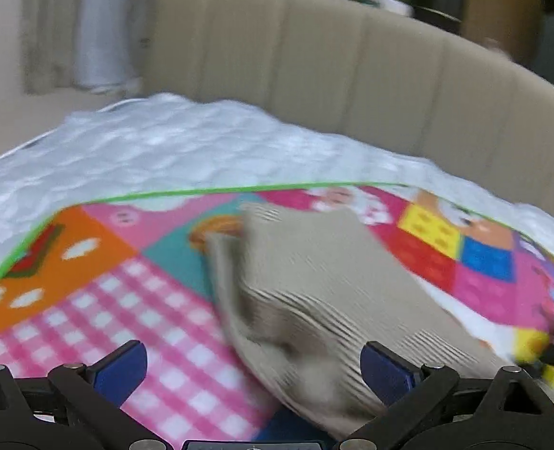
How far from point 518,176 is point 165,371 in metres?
0.88

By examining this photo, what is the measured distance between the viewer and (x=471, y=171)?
77.0 centimetres

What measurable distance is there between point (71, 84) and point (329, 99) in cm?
122.9

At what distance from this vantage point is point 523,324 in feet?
1.11

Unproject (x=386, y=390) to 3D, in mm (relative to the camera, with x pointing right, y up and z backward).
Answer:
(37, -53, -104)

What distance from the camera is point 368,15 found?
69.0 cm

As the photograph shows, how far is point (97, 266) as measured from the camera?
0.988ft

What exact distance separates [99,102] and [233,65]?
0.70 m

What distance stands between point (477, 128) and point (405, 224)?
44.1cm

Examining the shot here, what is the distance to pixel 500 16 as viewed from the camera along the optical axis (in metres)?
0.93

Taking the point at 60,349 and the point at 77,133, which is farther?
the point at 77,133

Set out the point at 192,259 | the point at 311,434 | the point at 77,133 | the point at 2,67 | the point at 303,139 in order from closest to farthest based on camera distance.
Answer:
1. the point at 311,434
2. the point at 192,259
3. the point at 77,133
4. the point at 303,139
5. the point at 2,67

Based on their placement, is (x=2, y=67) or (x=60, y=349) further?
(x=2, y=67)

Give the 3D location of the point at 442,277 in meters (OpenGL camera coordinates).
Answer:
(0.205, -0.061, -0.405)

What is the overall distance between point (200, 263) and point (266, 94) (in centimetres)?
60.0

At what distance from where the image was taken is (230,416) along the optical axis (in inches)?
8.48

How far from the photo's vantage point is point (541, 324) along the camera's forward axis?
331 millimetres

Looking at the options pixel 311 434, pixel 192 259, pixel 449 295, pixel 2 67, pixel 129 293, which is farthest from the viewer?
pixel 2 67

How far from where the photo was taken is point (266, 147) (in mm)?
652

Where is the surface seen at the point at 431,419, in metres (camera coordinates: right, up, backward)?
(0.038, -0.046, -0.071)

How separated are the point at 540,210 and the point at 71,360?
3.302 ft

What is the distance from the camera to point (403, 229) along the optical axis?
47.7 centimetres

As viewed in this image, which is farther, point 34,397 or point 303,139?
point 303,139
